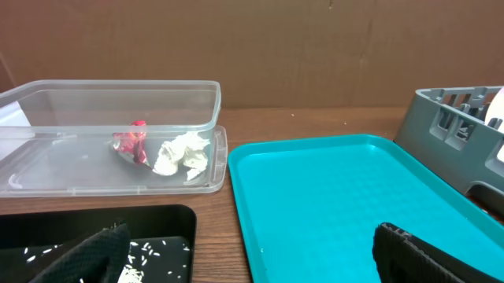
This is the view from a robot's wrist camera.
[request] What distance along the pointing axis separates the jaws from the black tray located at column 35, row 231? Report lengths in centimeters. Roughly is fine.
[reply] 12
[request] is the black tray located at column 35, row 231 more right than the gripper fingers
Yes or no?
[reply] no
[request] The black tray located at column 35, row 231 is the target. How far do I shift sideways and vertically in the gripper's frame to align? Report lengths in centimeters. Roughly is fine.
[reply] left: 22, down: 13
